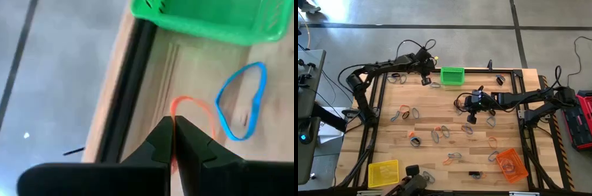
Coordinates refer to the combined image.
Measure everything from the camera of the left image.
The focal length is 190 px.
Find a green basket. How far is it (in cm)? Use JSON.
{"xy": [214, 12], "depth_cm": 18.7}
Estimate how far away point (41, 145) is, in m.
1.243
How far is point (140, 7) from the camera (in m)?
0.155
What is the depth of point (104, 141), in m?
0.188
